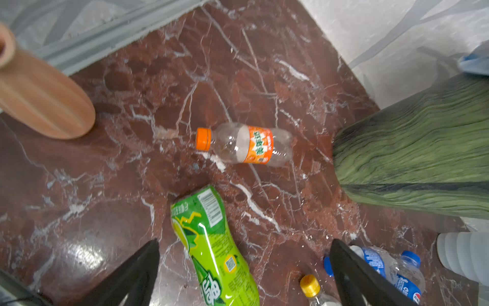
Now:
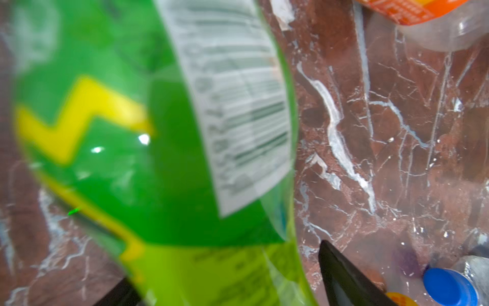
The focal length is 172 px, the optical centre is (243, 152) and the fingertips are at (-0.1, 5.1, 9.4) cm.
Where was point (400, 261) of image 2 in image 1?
[305, 257]
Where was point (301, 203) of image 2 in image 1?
[243, 234]
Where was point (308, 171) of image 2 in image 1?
[243, 219]
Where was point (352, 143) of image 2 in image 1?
[259, 203]
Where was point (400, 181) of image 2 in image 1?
[288, 214]
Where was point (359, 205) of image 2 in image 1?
[271, 230]
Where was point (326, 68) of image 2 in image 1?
[241, 179]
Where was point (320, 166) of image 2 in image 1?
[247, 216]
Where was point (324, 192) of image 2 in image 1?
[253, 227]
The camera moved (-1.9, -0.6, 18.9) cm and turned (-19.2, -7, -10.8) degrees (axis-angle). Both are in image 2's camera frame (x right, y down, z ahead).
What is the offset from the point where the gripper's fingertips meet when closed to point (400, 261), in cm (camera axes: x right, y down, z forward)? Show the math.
In image 1: (305, 257)
Lens distortion: small
With the camera's turn undone = (305, 257) rotated by (19.2, 7, 10.8) degrees = (305, 202)
Shift in x = 305 - 400 = -95 px
Pixels from centre = 305 - 243 = 62 px
Depth = (focal length * move right - pixels from centre * move ahead) / shift = (172 * (-1.9) - 62 * 18.9) / (-95) = (-326.8 - 1171.8) / (-95) = -1498.6 / (-95) = 15.8 cm
Right of the camera: about 14.5 cm
Down from the camera: about 9.4 cm
From the fingertips = (right, down, depth) - fingertips = (14.5, 9.4, 15.8) - (-0.1, 5.1, 9.4) = (14.6, 4.3, 6.4) cm
Between the fingers? no
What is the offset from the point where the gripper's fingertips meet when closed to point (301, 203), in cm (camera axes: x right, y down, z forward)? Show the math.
In image 1: (243, 234)
Lens distortion: small
With the camera's turn undone = (243, 234) rotated by (19.2, 7, 10.8) degrees = (254, 172)
Shift in x = 254 - 301 = -47 px
Pixels from centre = 254 - 243 = 11 px
Depth = (focal length * move right - pixels from centre * move ahead) / shift = (172 * (-1.9) - 11 * 18.9) / (-47) = (-326.8 - 207.9) / (-47) = -534.7 / (-47) = 11.4 cm
Right of the camera: about 3.8 cm
Down from the camera: about 3.2 cm
From the fingertips = (right, down, depth) - fingertips = (3.8, 3.2, 11.4) - (-0.1, 5.1, 9.4) = (3.9, -1.9, 2.0) cm
Between the fingers? no
